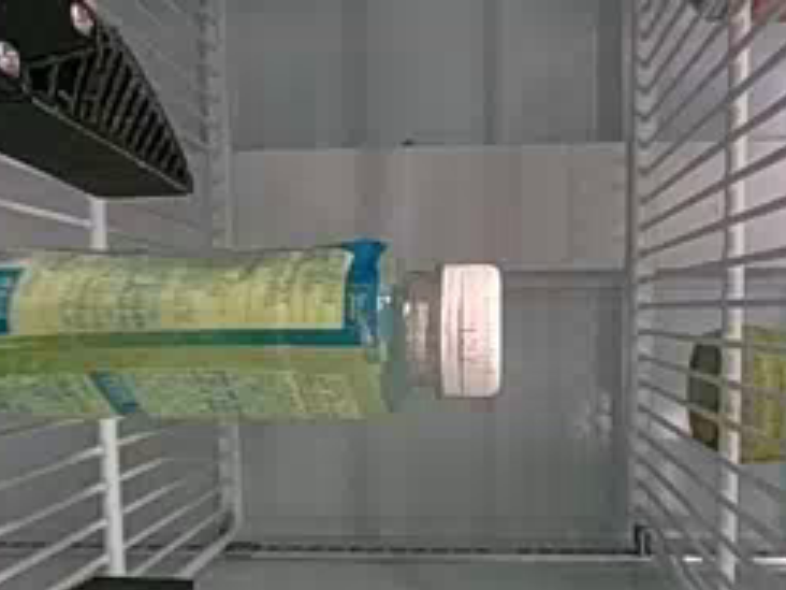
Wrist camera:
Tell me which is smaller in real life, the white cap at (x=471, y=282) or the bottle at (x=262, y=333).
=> The white cap.
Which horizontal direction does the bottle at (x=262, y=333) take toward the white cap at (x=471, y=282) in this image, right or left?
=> Right.
